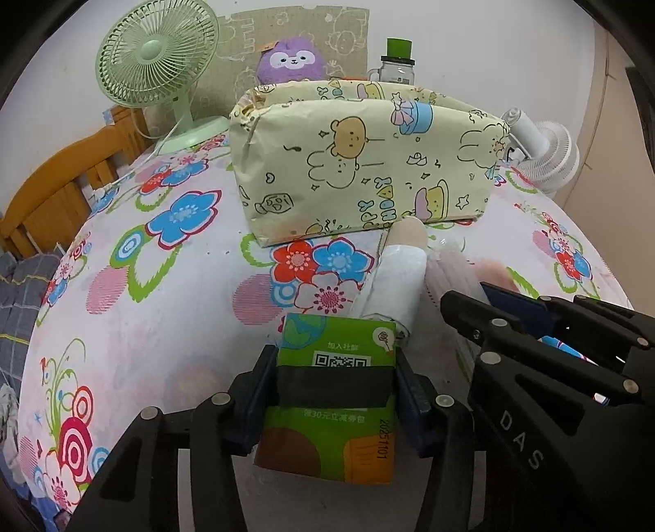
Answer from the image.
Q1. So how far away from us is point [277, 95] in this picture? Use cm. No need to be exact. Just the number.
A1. 20

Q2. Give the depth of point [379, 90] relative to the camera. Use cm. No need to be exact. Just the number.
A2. 21

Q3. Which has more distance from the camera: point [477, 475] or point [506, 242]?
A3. point [506, 242]

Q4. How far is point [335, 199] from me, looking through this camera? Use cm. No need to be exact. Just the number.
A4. 15

